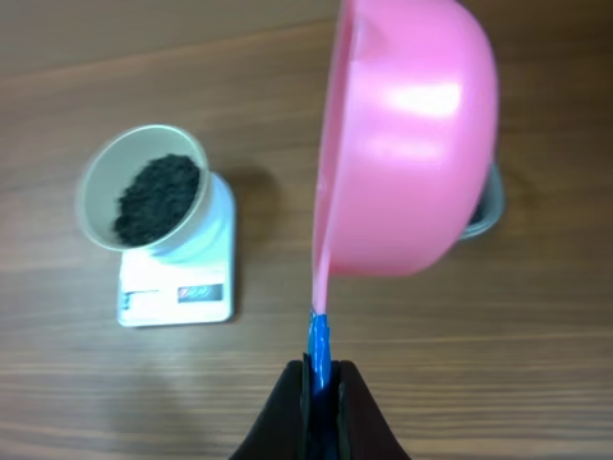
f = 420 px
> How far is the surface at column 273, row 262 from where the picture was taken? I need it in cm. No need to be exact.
55cm
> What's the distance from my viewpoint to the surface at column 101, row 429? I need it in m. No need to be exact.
0.53m
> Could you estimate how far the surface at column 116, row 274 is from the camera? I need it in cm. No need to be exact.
59cm
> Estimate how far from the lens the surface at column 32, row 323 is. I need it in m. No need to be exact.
0.60m
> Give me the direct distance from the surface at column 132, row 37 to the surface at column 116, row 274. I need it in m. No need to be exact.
0.40m
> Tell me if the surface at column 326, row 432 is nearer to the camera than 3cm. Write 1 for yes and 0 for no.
0
